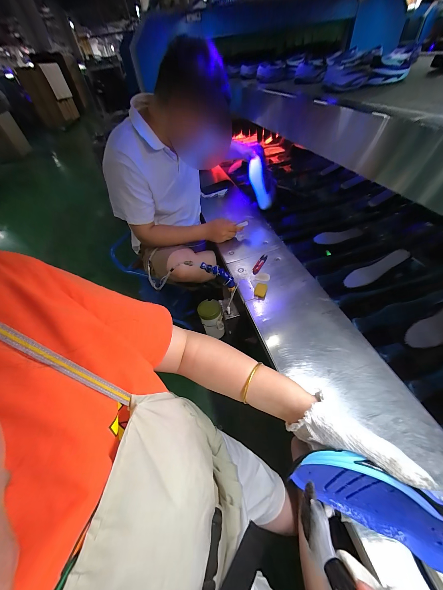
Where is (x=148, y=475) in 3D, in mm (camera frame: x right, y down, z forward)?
(-57, 141, 177)

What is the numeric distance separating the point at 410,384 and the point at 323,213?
0.807 metres

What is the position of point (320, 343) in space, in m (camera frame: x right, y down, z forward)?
(0.249, 0.122, 0.569)

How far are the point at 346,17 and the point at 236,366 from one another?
1.768 m

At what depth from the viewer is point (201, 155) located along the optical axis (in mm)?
1122

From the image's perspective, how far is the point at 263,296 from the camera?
2.267 feet

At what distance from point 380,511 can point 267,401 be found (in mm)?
164

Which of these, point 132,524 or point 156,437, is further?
point 156,437

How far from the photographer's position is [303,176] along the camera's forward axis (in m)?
1.388

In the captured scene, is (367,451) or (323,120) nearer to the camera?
(367,451)

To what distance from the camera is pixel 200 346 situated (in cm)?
34.2

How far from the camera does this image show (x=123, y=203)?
79.4cm

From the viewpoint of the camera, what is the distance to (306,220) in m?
1.064

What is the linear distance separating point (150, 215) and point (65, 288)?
2.472 ft

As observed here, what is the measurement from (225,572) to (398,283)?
0.804 metres

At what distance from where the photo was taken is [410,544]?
24.4 cm

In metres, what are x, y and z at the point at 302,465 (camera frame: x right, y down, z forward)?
(0.089, 0.189, 0.250)

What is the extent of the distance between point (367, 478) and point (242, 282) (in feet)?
1.840

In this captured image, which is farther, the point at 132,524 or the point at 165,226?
the point at 165,226

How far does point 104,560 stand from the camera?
0.135 metres

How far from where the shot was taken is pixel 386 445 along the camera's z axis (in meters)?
0.234

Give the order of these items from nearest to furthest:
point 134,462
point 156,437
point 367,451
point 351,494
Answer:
1. point 134,462
2. point 156,437
3. point 367,451
4. point 351,494

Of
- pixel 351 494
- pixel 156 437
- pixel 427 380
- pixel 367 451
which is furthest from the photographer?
pixel 427 380
